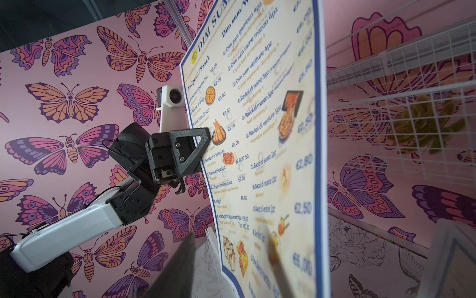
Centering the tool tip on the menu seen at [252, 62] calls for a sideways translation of 0.6 in right.
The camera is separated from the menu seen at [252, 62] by 5.7 in.
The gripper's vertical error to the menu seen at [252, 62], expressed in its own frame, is 3.3 in up.
